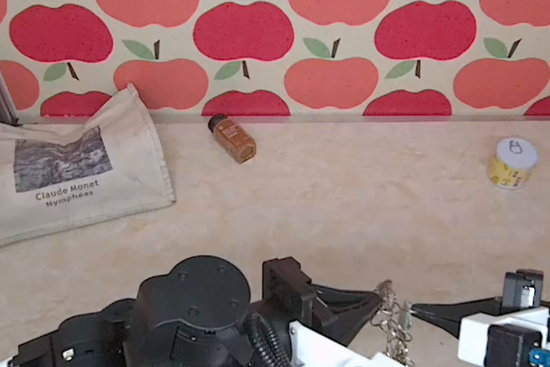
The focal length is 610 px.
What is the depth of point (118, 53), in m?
1.166
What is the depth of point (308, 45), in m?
1.160
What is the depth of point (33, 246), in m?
1.053
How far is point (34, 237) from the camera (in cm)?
105.4
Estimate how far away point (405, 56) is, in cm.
117.8
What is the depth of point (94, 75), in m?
1.207
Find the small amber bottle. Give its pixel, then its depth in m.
(232, 137), 1.161 m
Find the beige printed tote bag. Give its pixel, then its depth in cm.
(13, 184), 103.3 cm
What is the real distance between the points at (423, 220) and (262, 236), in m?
0.292
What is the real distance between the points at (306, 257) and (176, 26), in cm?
48.4
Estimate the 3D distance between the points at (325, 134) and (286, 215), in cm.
20.9
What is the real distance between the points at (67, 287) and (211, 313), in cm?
69.1
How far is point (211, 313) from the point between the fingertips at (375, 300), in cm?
20.9
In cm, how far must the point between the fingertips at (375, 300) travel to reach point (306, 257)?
49.9
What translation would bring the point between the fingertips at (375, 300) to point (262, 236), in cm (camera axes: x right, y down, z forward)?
-10.3, -0.5, 52.7
